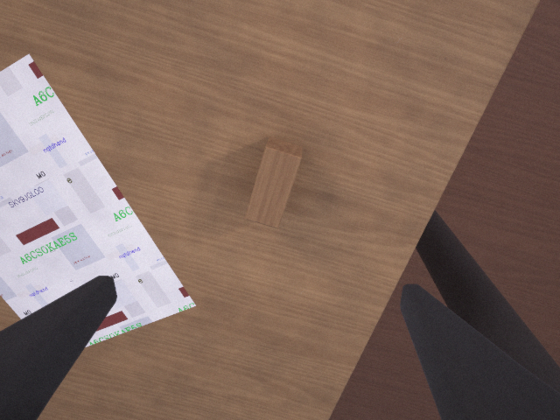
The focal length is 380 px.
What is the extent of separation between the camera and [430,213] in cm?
37.6

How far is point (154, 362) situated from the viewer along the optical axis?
47.7 centimetres

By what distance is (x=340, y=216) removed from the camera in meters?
0.38

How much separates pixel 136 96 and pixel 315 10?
0.17 metres

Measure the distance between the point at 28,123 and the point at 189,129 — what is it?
157 mm

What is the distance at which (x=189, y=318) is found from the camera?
447mm

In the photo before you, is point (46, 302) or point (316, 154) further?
point (46, 302)

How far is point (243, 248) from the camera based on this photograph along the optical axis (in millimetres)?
405

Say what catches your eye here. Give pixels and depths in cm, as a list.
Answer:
- block (274,182): 33.1 cm

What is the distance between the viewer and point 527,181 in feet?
3.60

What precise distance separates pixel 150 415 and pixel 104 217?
0.29 m

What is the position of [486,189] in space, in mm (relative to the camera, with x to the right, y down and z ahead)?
(603, -60, 1116)

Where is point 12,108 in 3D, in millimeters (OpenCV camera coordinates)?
(-254, -96, 362)

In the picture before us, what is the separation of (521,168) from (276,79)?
3.339ft

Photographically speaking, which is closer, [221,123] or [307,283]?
[221,123]

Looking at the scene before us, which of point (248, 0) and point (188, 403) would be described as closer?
point (248, 0)

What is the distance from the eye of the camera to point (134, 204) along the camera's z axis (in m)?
0.39

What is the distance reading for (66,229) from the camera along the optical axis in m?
0.41
